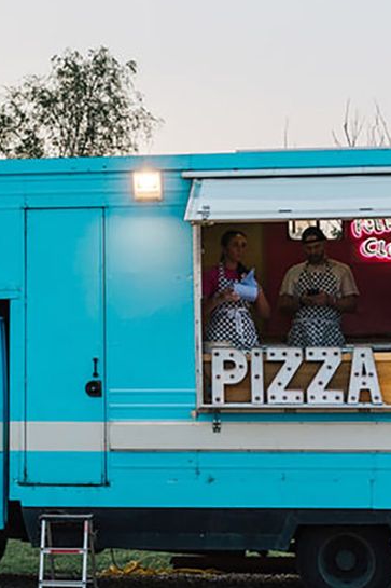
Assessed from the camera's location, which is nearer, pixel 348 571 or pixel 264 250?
pixel 348 571

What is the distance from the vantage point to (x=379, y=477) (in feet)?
32.6

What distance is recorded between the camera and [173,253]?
10232mm

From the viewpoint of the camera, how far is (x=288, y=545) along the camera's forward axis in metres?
10.0

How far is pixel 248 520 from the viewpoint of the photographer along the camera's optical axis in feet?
33.0

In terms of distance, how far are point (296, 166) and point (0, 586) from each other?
3965 mm

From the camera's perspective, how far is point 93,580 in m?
10.2

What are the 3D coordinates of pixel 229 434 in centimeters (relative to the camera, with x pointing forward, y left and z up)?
(1013, -25, -100)

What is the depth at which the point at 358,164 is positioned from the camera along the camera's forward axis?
33.3 ft

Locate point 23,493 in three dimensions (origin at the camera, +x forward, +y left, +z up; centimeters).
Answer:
(1028, 124, -143)

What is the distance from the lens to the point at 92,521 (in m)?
10.2

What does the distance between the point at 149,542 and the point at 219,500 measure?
58 centimetres

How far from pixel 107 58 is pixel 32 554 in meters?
24.2

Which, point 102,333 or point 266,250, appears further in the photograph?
point 266,250

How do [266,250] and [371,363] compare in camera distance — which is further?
[266,250]

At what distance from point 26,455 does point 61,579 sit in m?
1.15

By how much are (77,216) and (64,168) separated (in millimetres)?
360

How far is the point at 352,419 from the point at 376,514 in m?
0.67

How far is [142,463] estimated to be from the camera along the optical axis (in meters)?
10.1

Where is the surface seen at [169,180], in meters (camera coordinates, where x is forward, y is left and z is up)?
(10.25, 0.19, 0.83)

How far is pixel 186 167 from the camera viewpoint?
10.2 metres
